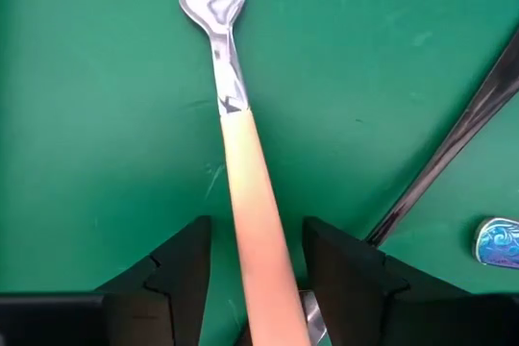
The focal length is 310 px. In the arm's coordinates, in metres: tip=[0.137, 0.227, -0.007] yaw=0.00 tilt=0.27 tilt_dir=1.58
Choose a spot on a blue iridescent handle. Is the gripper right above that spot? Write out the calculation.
Blue iridescent handle: pixel (506, 243)
Spot straight below the gripper: (256, 230)
Error right in the picture ≈ 0.088 m
Error up in the picture ≈ -0.006 m
Picture right, in the arm's axes = (cos(yaw), sin(yaw)) = (cos(0.00), sin(0.00)) = (1.000, 0.000)
Picture up, in the arm's axes = (-sin(yaw), cos(yaw)) = (0.000, 1.000)
Move = error right × picture right + error up × picture up = 0.088 × (1.000, 0.000) + (-0.006) × (0.000, 1.000) = (0.088, -0.006) m
Goal = tip + move = (0.137, 0.227) + (0.088, -0.006) = (0.225, 0.221) m
Distance to move = √(0.088² + (-0.006)²) = 0.088 m
Lined up (within 0.02 m)? 0.088 ≥ 0.02, so no
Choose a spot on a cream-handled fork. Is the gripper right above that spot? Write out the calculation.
Cream-handled fork: pixel (249, 206)
Spot straight below the gripper: (256, 230)
Error right in the picture ≈ -0.003 m
Error up in the picture ≈ 0.010 m
Picture right, in the arm's axes = (cos(yaw), sin(yaw)) = (cos(0.00), sin(0.00)) = (1.000, 0.000)
Picture up, in the arm's axes = (-sin(yaw), cos(yaw)) = (0.000, 1.000)
Move = error right × picture right + error up × picture up = -0.003 × (1.000, 0.000) + 0.010 × (0.000, 1.000) = (-0.003, 0.010) m
Goal = tip + move = (0.137, 0.227) + (-0.003, 0.010) = (0.134, 0.237) m
Distance to move = √((-0.003)² + 0.010²) = 0.010 m
Lined up (within 0.02 m)? 0.010 < 0.02, so yes
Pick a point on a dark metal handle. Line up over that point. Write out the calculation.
Dark metal handle: pixel (460, 139)
Spot straight below the gripper: (256, 230)
Error right in the picture ≈ 0.070 m
Error up in the picture ≈ 0.031 m
Picture right, in the arm's axes = (cos(yaw), sin(yaw)) = (cos(0.00), sin(0.00)) = (1.000, 0.000)
Picture up, in the arm's axes = (-sin(yaw), cos(yaw)) = (0.000, 1.000)
Move = error right × picture right + error up × picture up = 0.070 × (1.000, 0.000) + 0.031 × (0.000, 1.000) = (0.070, 0.031) m
Goal = tip + move = (0.137, 0.227) + (0.070, 0.031) = (0.207, 0.258) m
Distance to move = √(0.070² + 0.031²) = 0.077 m
Lined up already (within 0.02 m)? 0.077 ≥ 0.02, so no
